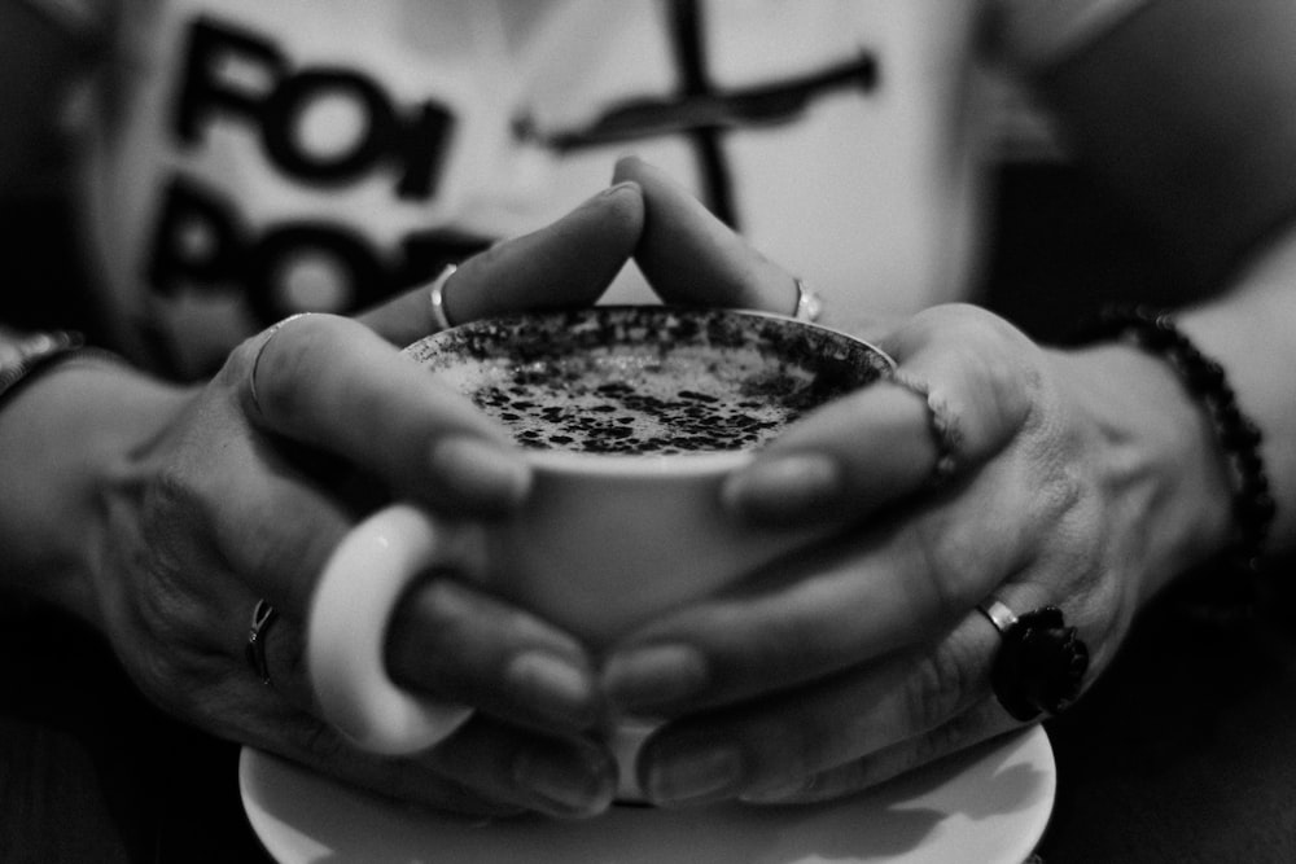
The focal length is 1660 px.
Question: Confirm or deny: the silver ring on finger at (1034, 659) is wider than 0.9 centimetres.
Answer: Yes.

Question: dist the beaded bracelet at (1217, 407) to the silver ring on finger at (1034, 659) (centimeters)?
Answer: Roughly 12.2 centimetres.

Question: Let me know the depth of the silver ring on finger at (1034, 659). [centimeters]
Answer: Roughly 27.7 centimetres.

